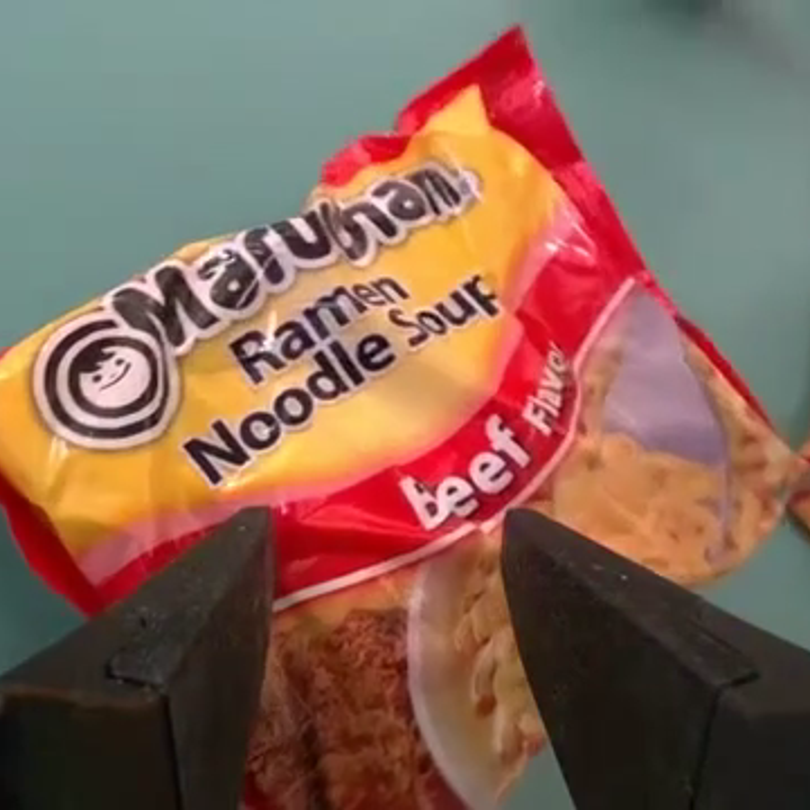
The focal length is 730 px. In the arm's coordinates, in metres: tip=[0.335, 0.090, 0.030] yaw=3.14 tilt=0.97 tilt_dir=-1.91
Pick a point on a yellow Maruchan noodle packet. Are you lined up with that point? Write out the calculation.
Yellow Maruchan noodle packet: pixel (399, 363)
Spot straight below the gripper: (390, 540)
Offset right in the image ≈ -0.002 m
Offset up in the image ≈ 0.026 m
Image right, in the arm's axes = (cos(yaw), sin(yaw)) = (cos(3.14), sin(3.14)) = (-1.000, 0.002)
Image up, in the arm's axes = (-sin(yaw), cos(yaw)) = (-0.002, -1.000)
Move = offset right · image right + offset up · image up = -0.002 · (-1.000, 0.002) + 0.026 · (-0.002, -1.000) = (0.002, -0.026) m
New position = tip + move = (0.335, 0.090) + (0.002, -0.026) = (0.337, 0.064) m
Length of the move = √(0.002² + (-0.026)²) = 0.026 m
Lined up (within 0.02 m)? 0.026 ≥ 0.02, so no
